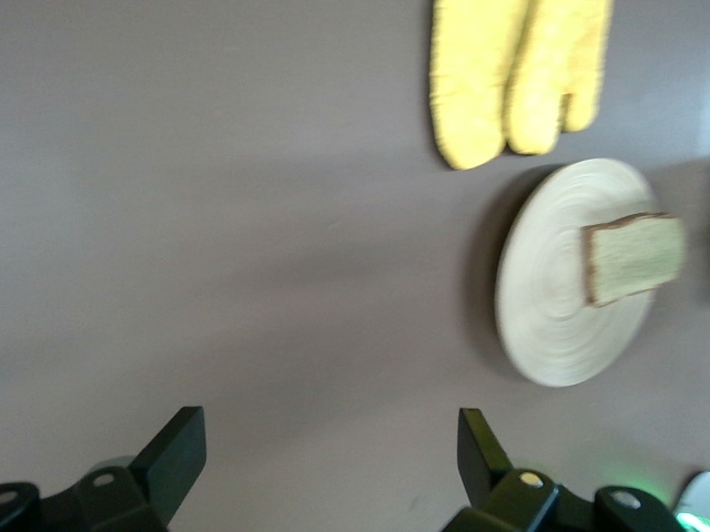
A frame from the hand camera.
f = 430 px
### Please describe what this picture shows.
The picture shows a grey surface with a slice of bread on a round white plate, a yellow fabric item resembling gloves or mitts, and two black gripper jaws at the lower edge.

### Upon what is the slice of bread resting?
A round white plate.

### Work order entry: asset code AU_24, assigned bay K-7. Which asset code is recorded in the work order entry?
The recorded asset code is AU_24.

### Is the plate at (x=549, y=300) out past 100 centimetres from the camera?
No.

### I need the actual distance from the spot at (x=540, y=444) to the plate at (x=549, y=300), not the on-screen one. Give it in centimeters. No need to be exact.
23

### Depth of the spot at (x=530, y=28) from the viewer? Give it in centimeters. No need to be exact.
47

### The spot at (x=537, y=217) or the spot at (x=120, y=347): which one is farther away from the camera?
spot at (x=537, y=217)

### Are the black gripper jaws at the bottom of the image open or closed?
The gripper jaws are open.

